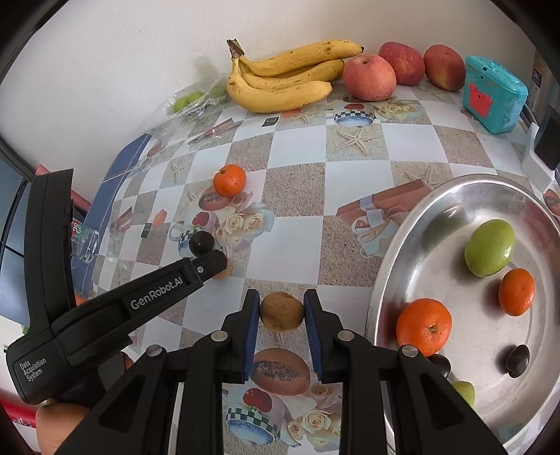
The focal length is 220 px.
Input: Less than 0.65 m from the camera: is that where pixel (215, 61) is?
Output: Yes
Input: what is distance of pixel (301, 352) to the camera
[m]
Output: Maybe 0.148 m.
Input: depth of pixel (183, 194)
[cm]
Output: Its depth is about 27.2 cm.
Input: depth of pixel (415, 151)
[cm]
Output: Roughly 17.1 cm.
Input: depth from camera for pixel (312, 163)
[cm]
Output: 20.8 cm.
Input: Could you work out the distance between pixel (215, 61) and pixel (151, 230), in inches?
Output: About 13.8 in.
